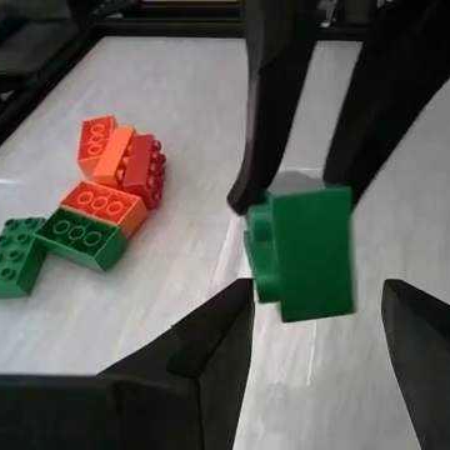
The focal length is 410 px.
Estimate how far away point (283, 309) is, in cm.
10.4
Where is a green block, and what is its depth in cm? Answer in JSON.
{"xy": [6, 281], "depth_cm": 29.2}
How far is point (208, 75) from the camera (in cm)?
48.4
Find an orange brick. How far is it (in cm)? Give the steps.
Pixel: (109, 205)
Endpoints: (98, 219), (113, 189)
Size in the image = sqrt((113 - 98)^2 + (219 - 189)^2) = 34 px
Real size ≈ 2.8 cm
Distance from the camera = focal length * real size / size in the image = 410 * 2.8 / 34 = 33.8 cm
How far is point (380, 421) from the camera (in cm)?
23.1
